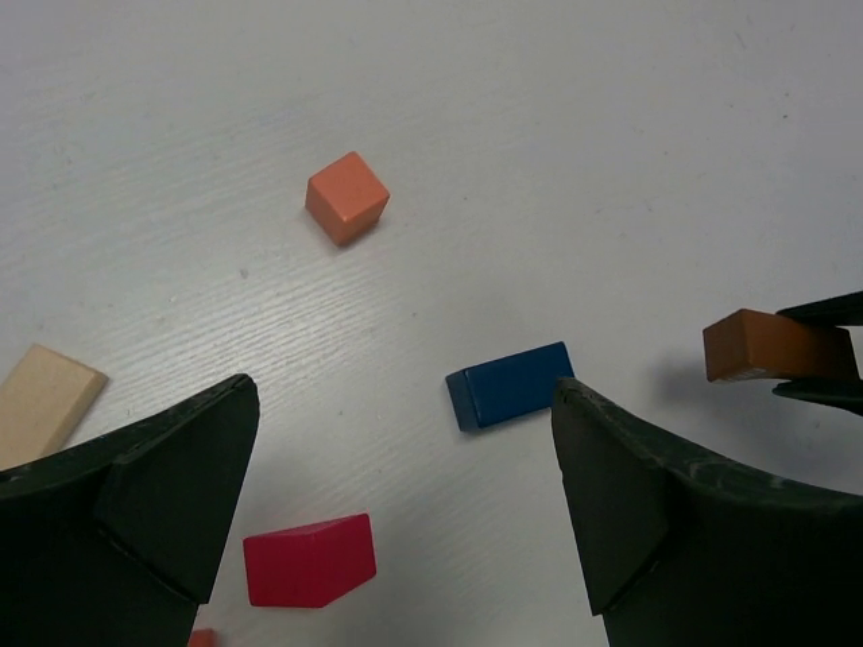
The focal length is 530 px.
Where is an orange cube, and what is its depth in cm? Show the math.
Location: (345, 196)
Endpoints: (317, 221), (375, 176)
Size in the image = sqrt((375 - 317)^2 + (221 - 176)^2) = 73 px
Physical size ≈ 3.8 cm
Distance from the camera = focal length * physical size / size in the image = 530 * 3.8 / 73 = 27.6 cm
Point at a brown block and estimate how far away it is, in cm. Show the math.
Location: (753, 344)
Endpoints: (780, 315), (781, 377)
Size in the image = sqrt((781 - 780)^2 + (377 - 315)^2) = 62 px
Physical size ≈ 3.0 cm
Distance from the camera = focal length * physical size / size in the image = 530 * 3.0 / 62 = 25.6 cm
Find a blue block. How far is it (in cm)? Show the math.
Location: (502, 390)
Endpoints: (454, 404), (572, 370)
Size in the image = sqrt((572 - 454)^2 + (404 - 370)^2) = 123 px
Physical size ≈ 6.3 cm
Distance from the camera = focal length * physical size / size in the image = 530 * 6.3 / 123 = 27.1 cm
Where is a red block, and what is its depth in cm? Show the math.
Location: (304, 566)
Endpoints: (247, 579), (373, 554)
Size in the image = sqrt((373 - 247)^2 + (579 - 554)^2) = 128 px
Physical size ≈ 5.7 cm
Distance from the camera = focal length * physical size / size in the image = 530 * 5.7 / 128 = 23.6 cm
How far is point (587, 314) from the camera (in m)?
0.32
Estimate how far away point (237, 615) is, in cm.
23.1
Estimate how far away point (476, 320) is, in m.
0.29
